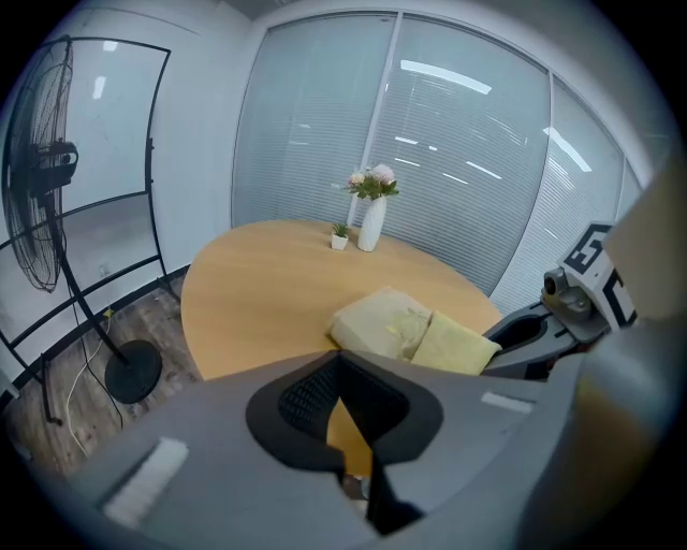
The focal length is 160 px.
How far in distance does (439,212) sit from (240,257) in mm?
993

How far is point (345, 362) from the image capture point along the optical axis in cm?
8.9

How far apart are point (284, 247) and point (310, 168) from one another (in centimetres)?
77.1

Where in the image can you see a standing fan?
(42, 204)

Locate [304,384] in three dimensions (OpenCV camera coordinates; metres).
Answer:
(-0.016, 0.050, 0.063)

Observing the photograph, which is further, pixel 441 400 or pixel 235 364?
pixel 235 364

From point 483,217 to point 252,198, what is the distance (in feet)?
5.312

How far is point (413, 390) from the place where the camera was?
52mm

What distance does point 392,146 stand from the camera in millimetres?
764

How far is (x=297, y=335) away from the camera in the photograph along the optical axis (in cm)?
21.3

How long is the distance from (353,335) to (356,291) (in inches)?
6.38

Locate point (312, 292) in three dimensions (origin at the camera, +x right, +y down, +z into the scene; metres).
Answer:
(-0.052, 0.039, 0.306)

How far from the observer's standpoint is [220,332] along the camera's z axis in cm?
17.9

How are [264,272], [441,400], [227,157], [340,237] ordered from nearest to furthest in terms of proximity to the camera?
1. [441,400]
2. [264,272]
3. [340,237]
4. [227,157]

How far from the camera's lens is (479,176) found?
2.202 feet

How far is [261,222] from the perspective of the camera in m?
0.614

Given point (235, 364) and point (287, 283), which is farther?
point (287, 283)

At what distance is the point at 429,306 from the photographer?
0.361m
